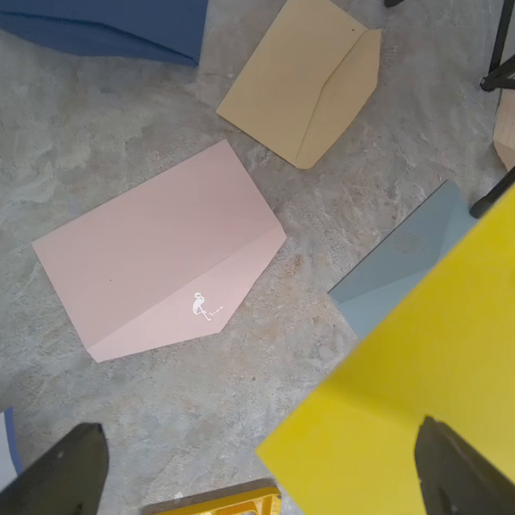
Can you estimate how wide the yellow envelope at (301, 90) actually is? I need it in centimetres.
14.3

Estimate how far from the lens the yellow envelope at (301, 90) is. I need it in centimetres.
43.3

